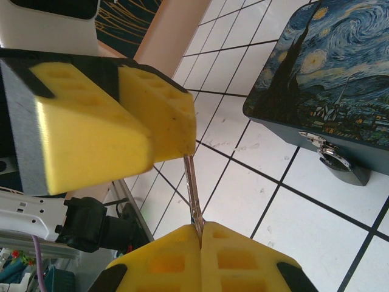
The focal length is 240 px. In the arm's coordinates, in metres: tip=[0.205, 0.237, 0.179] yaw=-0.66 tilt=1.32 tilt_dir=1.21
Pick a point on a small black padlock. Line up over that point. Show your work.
Small black padlock: pixel (340, 164)
Spot straight below the gripper: (375, 291)
Error right in the picture ~ 0.027 m (measured parallel to the ground, though from here the point appears left of the landing spot)
Error up in the picture ~ 0.082 m
Picture right, in the arm's axes = (cos(yaw), sin(yaw)) = (cos(-0.66), sin(-0.66)) = (0.790, -0.613)
Picture up, in the arm's axes = (-sin(yaw), cos(yaw)) = (0.613, 0.790)
Move = error right * picture right + error up * picture up = 0.027 * (0.790, -0.613) + 0.082 * (0.613, 0.790) = (0.072, 0.048) m
Goal = tip + move = (0.205, 0.237) + (0.072, 0.048) = (0.277, 0.285) m
Length of the move = sqrt(0.072**2 + 0.048**2) = 0.087 m
Already lined up (within 0.02 m)? 0.087 >= 0.02, so no
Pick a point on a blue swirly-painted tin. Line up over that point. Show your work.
Blue swirly-painted tin: pixel (329, 80)
Spot straight below the gripper: (375, 291)
Error right in the picture ~ 0.058 m (measured parallel to the ground, though from here the point appears left of the landing spot)
Error up in the picture ~ 0.123 m
Picture right, in the arm's axes = (cos(yaw), sin(yaw)) = (cos(-0.66), sin(-0.66)) = (0.790, -0.613)
Picture up, in the arm's axes = (-sin(yaw), cos(yaw)) = (0.613, 0.790)
Move = error right * picture right + error up * picture up = 0.058 * (0.790, -0.613) + 0.123 * (0.613, 0.790) = (0.121, 0.062) m
Goal = tip + move = (0.205, 0.237) + (0.121, 0.062) = (0.326, 0.299) m
Length of the move = sqrt(0.121**2 + 0.062**2) = 0.136 m
Already lined up (within 0.02 m)? 0.136 >= 0.02, so no
